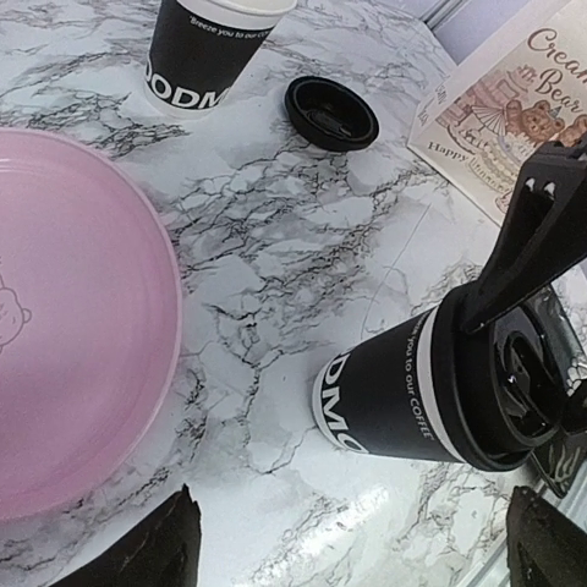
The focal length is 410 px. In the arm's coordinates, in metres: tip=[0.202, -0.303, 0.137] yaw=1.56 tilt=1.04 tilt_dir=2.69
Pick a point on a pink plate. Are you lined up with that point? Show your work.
Pink plate: pixel (48, 332)
Going straight down, the gripper lands at: (206, 498)
Gap right in the picture ≈ -0.095 m
Gap up in the picture ≈ 0.069 m
Picture right, in the arm's axes = (cos(yaw), sin(yaw)) = (cos(1.56), sin(1.56)) = (0.011, 1.000)
Picture up, in the arm's axes = (-sin(yaw), cos(yaw)) = (-1.000, 0.011)
Move = gap right · picture right + gap up · picture up = -0.095 · (0.011, 1.000) + 0.069 · (-1.000, 0.011) = (-0.070, -0.094) m
Goal = tip + move = (0.202, -0.303) + (-0.070, -0.094) = (0.132, -0.397) m
Length of the move = √((-0.070)² + (-0.094)²) = 0.117 m
Lined up (within 0.02 m)? 0.117 ≥ 0.02, so no
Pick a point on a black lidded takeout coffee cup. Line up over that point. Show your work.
Black lidded takeout coffee cup: pixel (405, 394)
Going straight down, the gripper lands at: (206, 498)
Gap right in the picture ≈ 0.054 m
Gap up in the picture ≈ 0.047 m
Picture right, in the arm's axes = (cos(yaw), sin(yaw)) = (cos(1.56), sin(1.56)) = (0.011, 1.000)
Picture up, in the arm's axes = (-sin(yaw), cos(yaw)) = (-1.000, 0.011)
Move = gap right · picture right + gap up · picture up = 0.054 · (0.011, 1.000) + 0.047 · (-1.000, 0.011) = (-0.046, 0.055) m
Goal = tip + move = (0.202, -0.303) + (-0.046, 0.055) = (0.156, -0.248) m
Length of the move = √((-0.046)² + 0.055²) = 0.072 m
Already lined up (within 0.02 m)? 0.072 ≥ 0.02, so no
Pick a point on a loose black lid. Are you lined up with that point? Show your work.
Loose black lid: pixel (332, 114)
Going straight down, the gripper lands at: (206, 498)
Gap right in the picture ≈ 0.067 m
Gap up in the picture ≈ 0.322 m
Picture right, in the arm's axes = (cos(yaw), sin(yaw)) = (cos(1.56), sin(1.56)) = (0.011, 1.000)
Picture up, in the arm's axes = (-sin(yaw), cos(yaw)) = (-1.000, 0.011)
Move = gap right · picture right + gap up · picture up = 0.067 · (0.011, 1.000) + 0.322 · (-1.000, 0.011) = (-0.321, 0.071) m
Goal = tip + move = (0.202, -0.303) + (-0.321, 0.071) = (-0.119, -0.232) m
Length of the move = √((-0.321)² + 0.071²) = 0.329 m
Lined up (within 0.02 m)? 0.329 ≥ 0.02, so no
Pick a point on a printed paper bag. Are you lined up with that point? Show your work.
Printed paper bag: pixel (537, 98)
Going straight down, the gripper lands at: (206, 498)
Gap right in the picture ≈ 0.211 m
Gap up in the picture ≈ 0.329 m
Picture right, in the arm's axes = (cos(yaw), sin(yaw)) = (cos(1.56), sin(1.56)) = (0.011, 1.000)
Picture up, in the arm's axes = (-sin(yaw), cos(yaw)) = (-1.000, 0.011)
Move = gap right · picture right + gap up · picture up = 0.211 · (0.011, 1.000) + 0.329 · (-1.000, 0.011) = (-0.327, 0.215) m
Goal = tip + move = (0.202, -0.303) + (-0.327, 0.215) = (-0.125, -0.088) m
Length of the move = √((-0.327)² + 0.215²) = 0.391 m
Lined up (within 0.02 m)? 0.391 ≥ 0.02, so no
